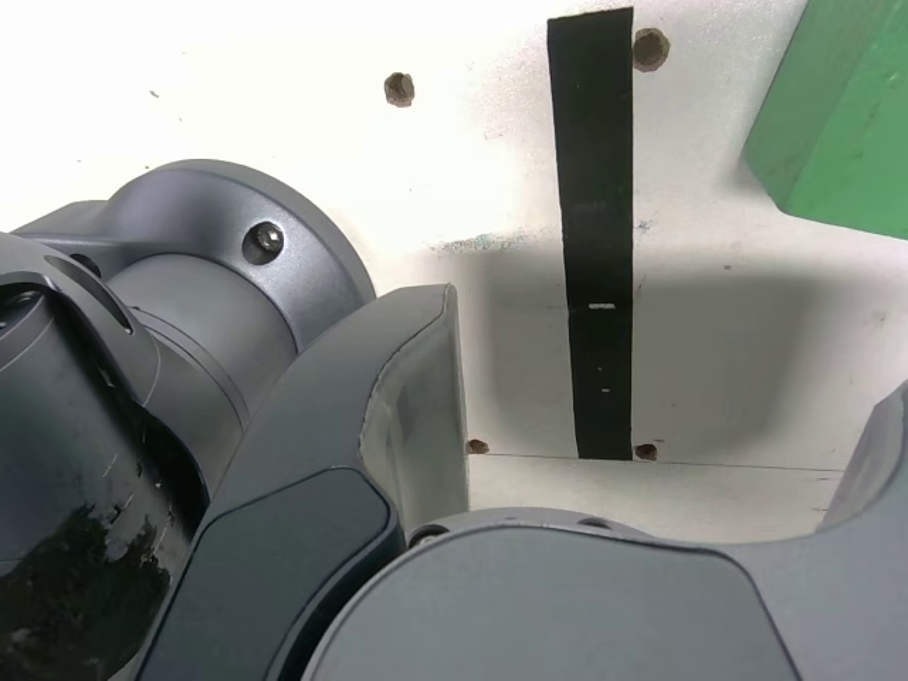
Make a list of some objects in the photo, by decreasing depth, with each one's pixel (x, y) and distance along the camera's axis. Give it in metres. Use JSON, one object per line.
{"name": "black tape strip", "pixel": [589, 54], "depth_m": 0.135}
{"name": "green block", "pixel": [827, 142], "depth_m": 0.101}

